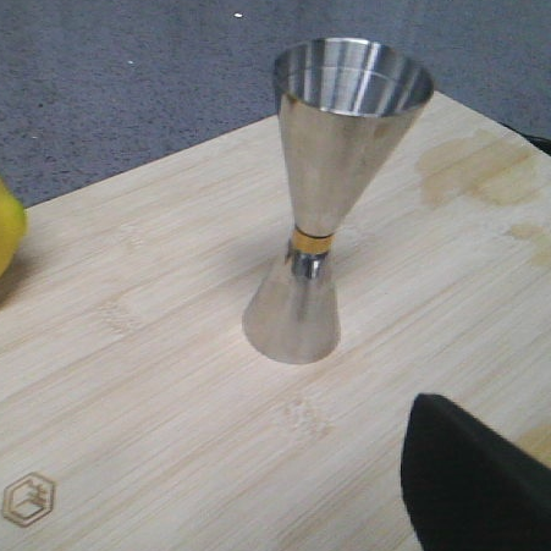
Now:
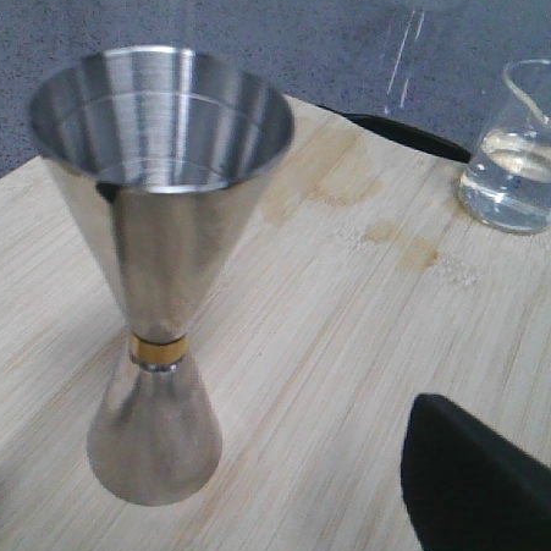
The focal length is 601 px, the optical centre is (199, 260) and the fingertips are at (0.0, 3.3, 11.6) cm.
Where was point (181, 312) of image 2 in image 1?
[332, 209]
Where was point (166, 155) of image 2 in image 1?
[343, 108]
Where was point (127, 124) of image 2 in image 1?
[328, 86]
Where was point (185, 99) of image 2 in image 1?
[367, 74]
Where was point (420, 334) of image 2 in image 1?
[530, 312]
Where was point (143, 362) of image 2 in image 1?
[298, 250]
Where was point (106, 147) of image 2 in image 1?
[312, 99]
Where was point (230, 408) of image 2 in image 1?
[352, 320]
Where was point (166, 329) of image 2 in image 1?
[319, 224]
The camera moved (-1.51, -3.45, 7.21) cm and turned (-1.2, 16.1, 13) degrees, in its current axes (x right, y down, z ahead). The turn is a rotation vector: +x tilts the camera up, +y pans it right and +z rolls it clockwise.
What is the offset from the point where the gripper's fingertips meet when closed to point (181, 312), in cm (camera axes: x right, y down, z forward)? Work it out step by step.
Match in image 1: (332, 209)
Lens distortion: small
With the camera's turn undone = (332, 209) rotated by (1.2, -16.1, -13) degrees = (146, 188)
Shift in y = 188 − 312 = -124 px
Pixels from centre = 188 − 260 = -72 px
Depth = (focal length × move down − pixels from centre × move ahead) ÷ shift = (601 × (-3.45) − (-72) × 7.21) ÷ (-124) = (-2073.45 − (-519.12)) ÷ (-124) = -1554.33 ÷ (-124) = 12.5 cm
Right of the camera = (x − centre x) × depth ÷ focal length = (181 − 199) × 12.5 ÷ 601 = -0.4 cm
Down from the camera = (y − centre y) × depth ÷ focal length = (312 − 260) × 12.5 ÷ 601 = 1.1 cm
Offset = (right, down, depth) − fingertips = (-0.4, 1.1, 12.5) − (0.0, 3.3, 11.6) = (-0.4, -2.2, 0.9) cm
Between the fingers? no
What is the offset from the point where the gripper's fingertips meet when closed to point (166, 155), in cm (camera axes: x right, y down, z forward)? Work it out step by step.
Match in image 1: (343, 108)
Lens distortion: small
With the camera's turn undone = (343, 108) rotated by (1.2, -16.1, -13) degrees = (135, 88)
Shift in y = 88 − 155 = -67 px
Pixels from centre = 88 − 260 = -172 px
Depth = (focal length × move down − pixels from centre × move ahead) ÷ shift = (601 × (-3.45) − (-172) × 7.21) ÷ (-67) = (-2073.45 − (-1240.12)) ÷ (-67) = -833.33 ÷ (-67) = 12.4 cm
Right of the camera = (x − centre x) × depth ÷ focal length = (166 − 199) × 12.4 ÷ 601 = -0.7 cm
Down from the camera = (y − centre y) × depth ÷ focal length = (155 − 260) × 12.4 ÷ 601 = -2.2 cm
Offset = (right, down, depth) − fingertips = (-0.7, -2.2, 12.4) − (0.0, 3.3, 11.6) = (-0.7, -5.5, 0.8) cm
Between the fingers? no
